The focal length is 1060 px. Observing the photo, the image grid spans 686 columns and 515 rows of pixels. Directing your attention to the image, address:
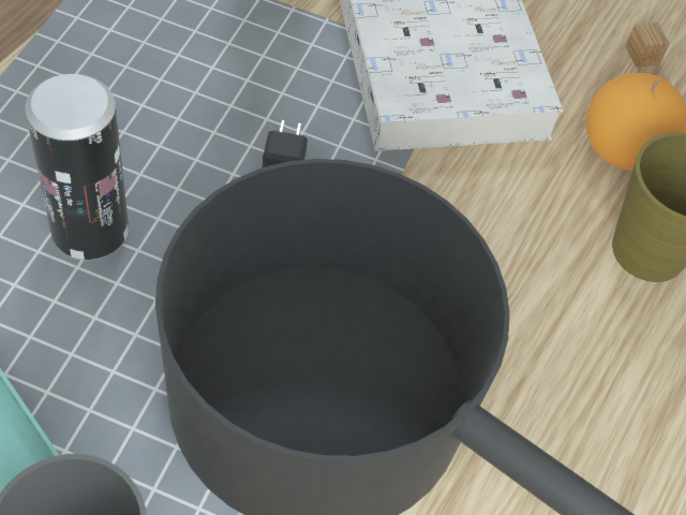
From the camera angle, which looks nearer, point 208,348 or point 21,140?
point 208,348

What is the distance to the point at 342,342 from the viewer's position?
71.1 cm

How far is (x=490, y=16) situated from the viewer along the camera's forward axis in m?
0.864

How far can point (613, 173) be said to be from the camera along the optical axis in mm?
827

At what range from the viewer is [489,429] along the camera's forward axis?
559 millimetres

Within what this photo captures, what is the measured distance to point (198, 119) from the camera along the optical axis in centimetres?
81.4

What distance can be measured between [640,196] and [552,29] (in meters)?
0.255

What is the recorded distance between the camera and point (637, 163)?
2.348 ft

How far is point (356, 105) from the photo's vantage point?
839 millimetres

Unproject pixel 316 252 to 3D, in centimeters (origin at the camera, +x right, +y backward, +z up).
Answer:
(-1.8, -72.9, 0.3)

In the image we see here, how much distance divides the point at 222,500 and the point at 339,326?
143 mm

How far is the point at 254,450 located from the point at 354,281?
0.212 meters

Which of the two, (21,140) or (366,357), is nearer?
(366,357)

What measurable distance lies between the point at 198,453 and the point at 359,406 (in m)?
0.119

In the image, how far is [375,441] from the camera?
0.673 metres

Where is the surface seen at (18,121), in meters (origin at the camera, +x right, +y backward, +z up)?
(-0.243, -0.795, 0.102)

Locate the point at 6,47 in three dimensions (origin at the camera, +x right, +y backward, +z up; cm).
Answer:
(-54.4, -172.0, 33.9)

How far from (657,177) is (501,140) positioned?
12.8 centimetres

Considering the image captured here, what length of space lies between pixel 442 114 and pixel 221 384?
0.268 m

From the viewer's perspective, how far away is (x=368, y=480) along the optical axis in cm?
57.1

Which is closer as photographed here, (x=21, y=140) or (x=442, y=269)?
(x=442, y=269)
